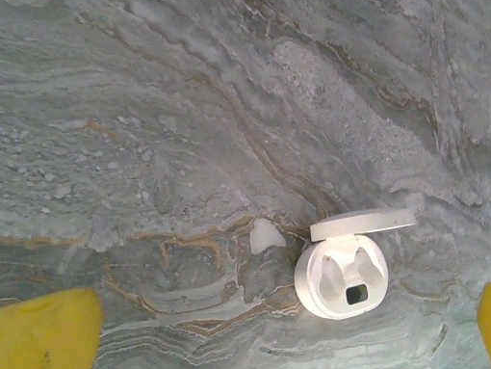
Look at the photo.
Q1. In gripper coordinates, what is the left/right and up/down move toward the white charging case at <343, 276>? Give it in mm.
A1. You'd move 30 mm to the right and 67 mm down.

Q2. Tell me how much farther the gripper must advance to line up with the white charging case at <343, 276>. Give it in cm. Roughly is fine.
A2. Estimated 8 cm.

